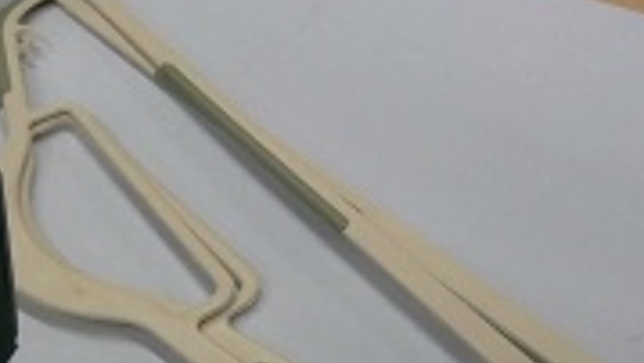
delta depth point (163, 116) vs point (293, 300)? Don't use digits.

Three inches.

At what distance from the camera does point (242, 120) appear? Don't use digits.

Fourteen inches.

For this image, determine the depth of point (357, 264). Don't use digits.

Twelve inches.

